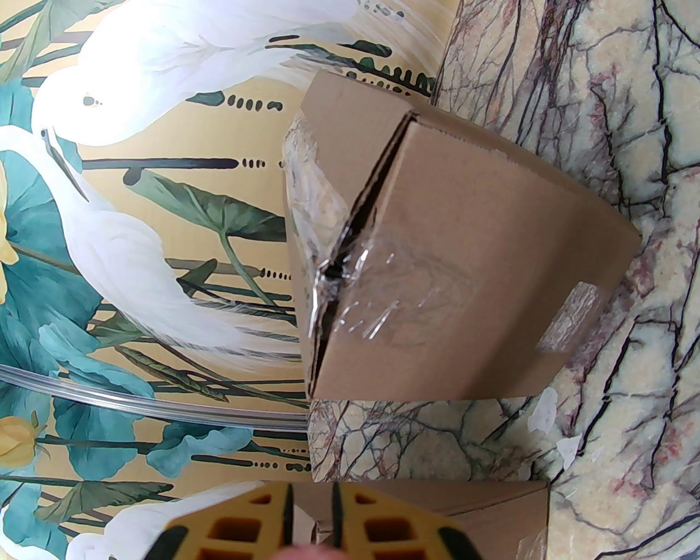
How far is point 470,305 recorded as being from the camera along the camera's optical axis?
0.144 m

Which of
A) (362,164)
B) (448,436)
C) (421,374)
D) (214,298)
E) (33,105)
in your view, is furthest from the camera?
(214,298)

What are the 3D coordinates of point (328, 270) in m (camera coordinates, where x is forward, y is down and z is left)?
(0.129, -0.004, -0.005)

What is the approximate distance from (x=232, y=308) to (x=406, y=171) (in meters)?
0.574

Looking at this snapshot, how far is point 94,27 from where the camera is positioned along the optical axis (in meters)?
0.324

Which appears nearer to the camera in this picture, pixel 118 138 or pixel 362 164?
pixel 362 164

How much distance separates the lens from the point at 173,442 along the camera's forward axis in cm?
76.7

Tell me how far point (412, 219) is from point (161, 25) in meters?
0.450

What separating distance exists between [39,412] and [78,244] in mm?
520

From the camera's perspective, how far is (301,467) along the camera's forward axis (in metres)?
0.802

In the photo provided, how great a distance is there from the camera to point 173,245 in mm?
557

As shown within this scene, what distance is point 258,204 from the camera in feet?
1.737

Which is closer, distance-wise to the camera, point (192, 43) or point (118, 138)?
point (192, 43)

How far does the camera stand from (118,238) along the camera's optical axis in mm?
535

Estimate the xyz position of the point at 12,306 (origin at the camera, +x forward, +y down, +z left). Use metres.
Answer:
(0.591, 0.051, 0.672)

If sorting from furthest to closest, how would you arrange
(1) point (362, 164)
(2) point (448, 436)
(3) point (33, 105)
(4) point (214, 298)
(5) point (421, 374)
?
1. (4) point (214, 298)
2. (3) point (33, 105)
3. (2) point (448, 436)
4. (5) point (421, 374)
5. (1) point (362, 164)

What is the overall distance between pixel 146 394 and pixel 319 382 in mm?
787

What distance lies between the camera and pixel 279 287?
2.059ft

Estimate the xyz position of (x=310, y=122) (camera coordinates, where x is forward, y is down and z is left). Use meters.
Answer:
(0.224, -0.105, 0.003)

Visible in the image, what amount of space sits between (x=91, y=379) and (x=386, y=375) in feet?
2.789

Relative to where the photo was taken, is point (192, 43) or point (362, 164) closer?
point (362, 164)

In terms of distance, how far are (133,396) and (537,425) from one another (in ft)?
2.829

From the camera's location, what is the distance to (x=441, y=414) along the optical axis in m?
0.325
